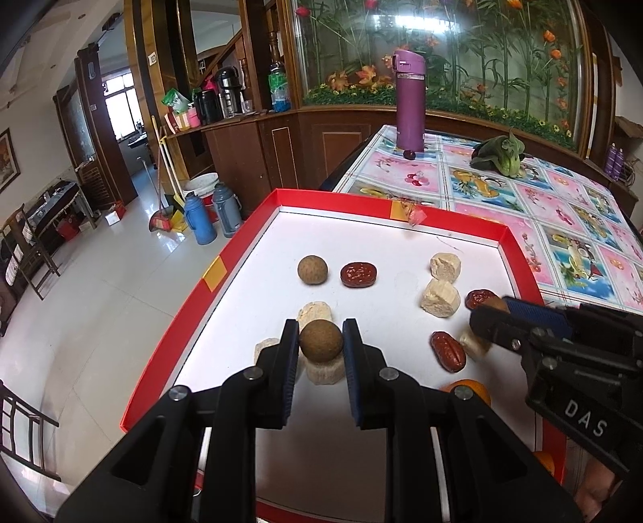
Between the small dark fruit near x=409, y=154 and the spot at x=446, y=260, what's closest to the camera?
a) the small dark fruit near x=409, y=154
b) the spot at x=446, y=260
b) the spot at x=446, y=260
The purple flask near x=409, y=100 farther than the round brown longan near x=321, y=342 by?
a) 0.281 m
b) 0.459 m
a) 0.281 m
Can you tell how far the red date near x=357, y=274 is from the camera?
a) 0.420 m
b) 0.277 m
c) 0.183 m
c) 0.183 m
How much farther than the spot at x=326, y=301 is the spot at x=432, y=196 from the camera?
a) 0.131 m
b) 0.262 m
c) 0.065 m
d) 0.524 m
a) 0.131 m
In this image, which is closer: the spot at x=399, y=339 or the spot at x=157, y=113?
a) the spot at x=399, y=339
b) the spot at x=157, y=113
a) the spot at x=399, y=339
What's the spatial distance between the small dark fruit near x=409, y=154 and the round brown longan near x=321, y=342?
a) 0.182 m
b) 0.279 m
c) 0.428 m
c) 0.428 m
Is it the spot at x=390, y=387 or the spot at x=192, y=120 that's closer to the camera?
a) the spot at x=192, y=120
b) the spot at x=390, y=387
b) the spot at x=390, y=387
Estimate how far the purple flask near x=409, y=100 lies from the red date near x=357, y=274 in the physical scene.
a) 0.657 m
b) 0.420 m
b) 0.420 m
